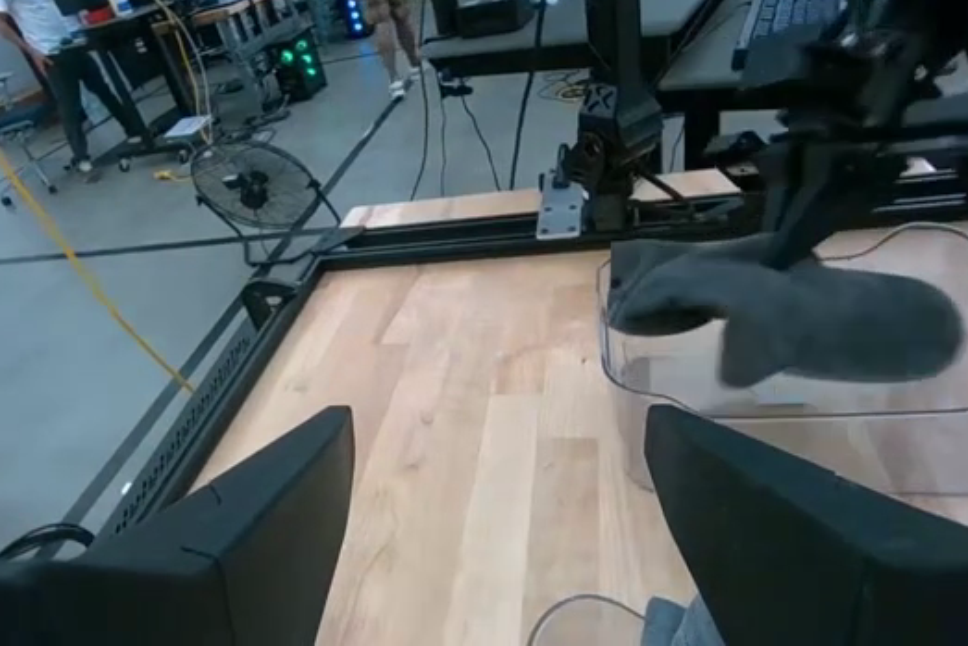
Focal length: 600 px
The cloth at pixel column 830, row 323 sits 0.348 m from the camera.
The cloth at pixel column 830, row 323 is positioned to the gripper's right.
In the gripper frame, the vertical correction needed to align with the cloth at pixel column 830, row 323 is 0.066 m down.
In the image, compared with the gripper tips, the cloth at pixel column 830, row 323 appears higher.
